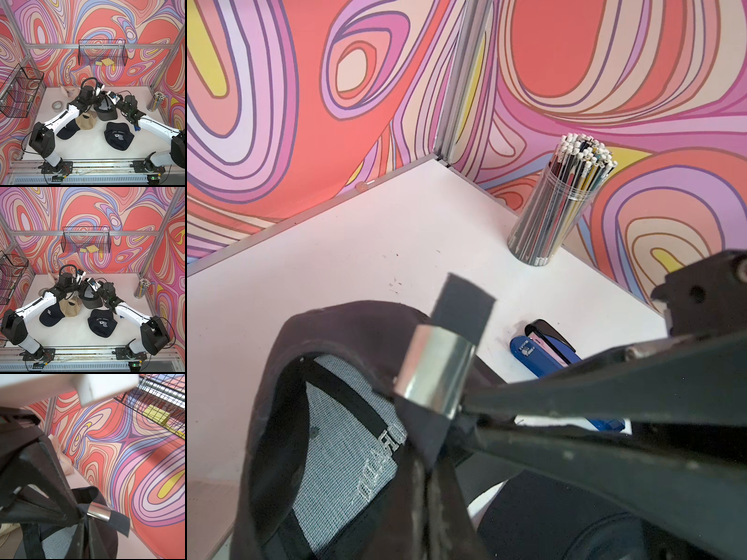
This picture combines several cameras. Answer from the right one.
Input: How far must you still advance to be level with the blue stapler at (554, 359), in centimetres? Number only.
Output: 25.6
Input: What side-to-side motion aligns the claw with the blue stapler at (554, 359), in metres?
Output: right 0.174
